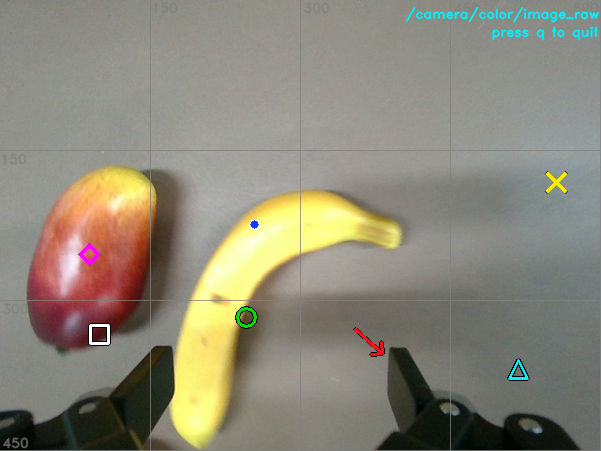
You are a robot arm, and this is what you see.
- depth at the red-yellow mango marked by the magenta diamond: 20.5 cm
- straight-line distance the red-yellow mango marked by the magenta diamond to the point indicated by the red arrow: 18.7 cm
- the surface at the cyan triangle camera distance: 22.1 cm
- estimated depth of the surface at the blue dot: 20.8 cm
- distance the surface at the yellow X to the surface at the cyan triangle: 11.5 cm
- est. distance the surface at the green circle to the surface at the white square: 9.0 cm
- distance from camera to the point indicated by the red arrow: 23.3 cm
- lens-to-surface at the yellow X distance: 21.4 cm
